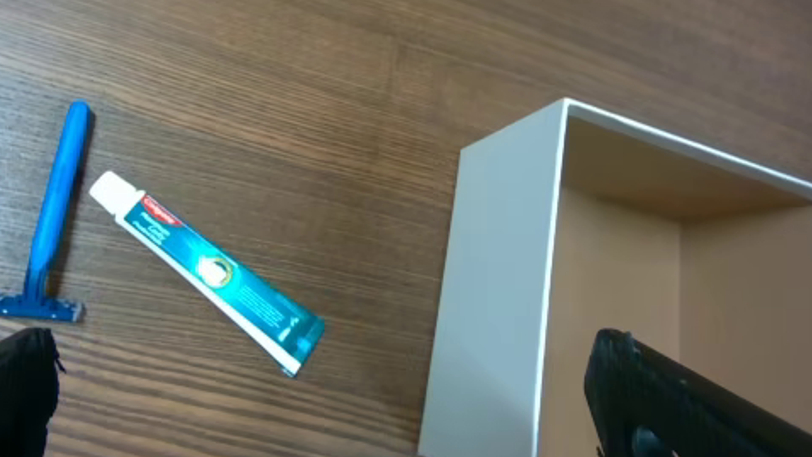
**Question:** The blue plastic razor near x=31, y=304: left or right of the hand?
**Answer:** left

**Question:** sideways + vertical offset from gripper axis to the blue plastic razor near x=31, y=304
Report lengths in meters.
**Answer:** left 0.141 meters, then down 0.106 meters

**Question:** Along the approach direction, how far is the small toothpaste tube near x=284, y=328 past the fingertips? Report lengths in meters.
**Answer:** 0.155 meters

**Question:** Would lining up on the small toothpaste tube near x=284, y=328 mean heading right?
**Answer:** nope

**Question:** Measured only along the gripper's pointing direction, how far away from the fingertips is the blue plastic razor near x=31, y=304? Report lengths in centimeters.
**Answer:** 13.6 centimeters

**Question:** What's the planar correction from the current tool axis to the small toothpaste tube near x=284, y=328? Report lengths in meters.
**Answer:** left 0.021 meters, then down 0.139 meters

